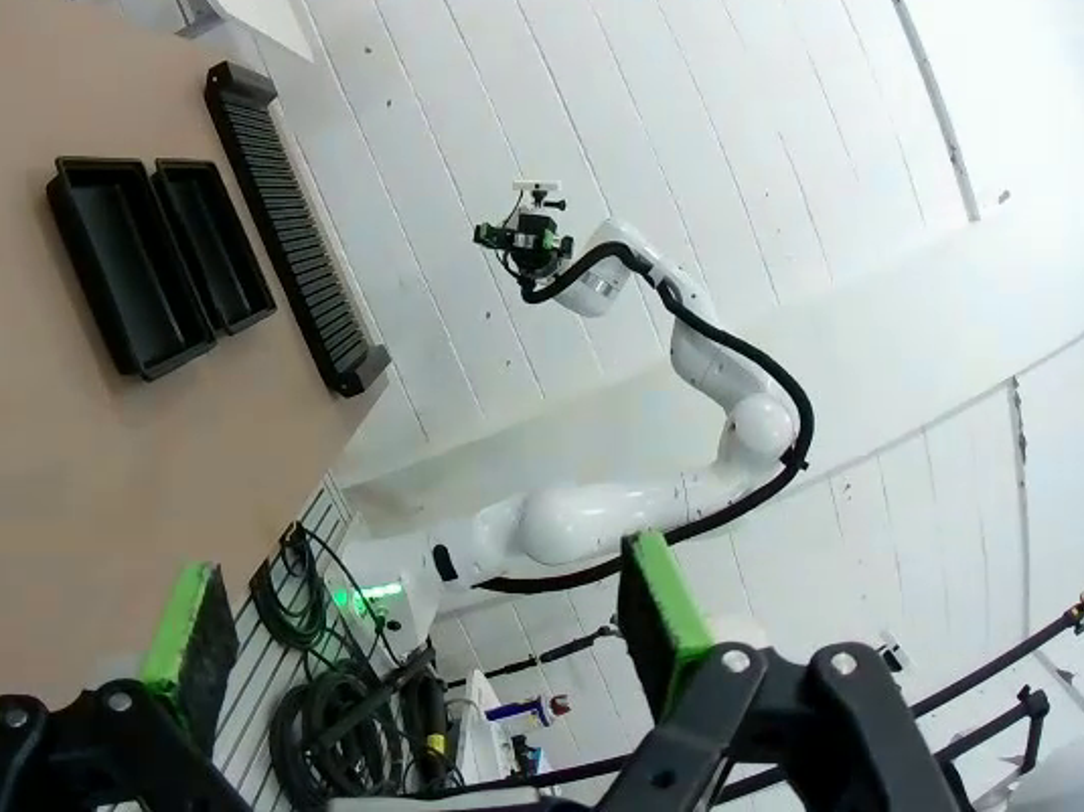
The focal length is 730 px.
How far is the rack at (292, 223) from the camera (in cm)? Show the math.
True span ≈ 48.0 cm
Edges: (224, 61), (363, 390)
Span in the image = sqrt((363 - 224)^2 + (390 - 61)^2) = 357 px
Depth = focal length * true span / span in the image = 730 * 48.0 / 357 = 98.2 cm
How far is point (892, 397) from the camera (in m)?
2.016
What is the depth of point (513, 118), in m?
2.080
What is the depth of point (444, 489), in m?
2.238
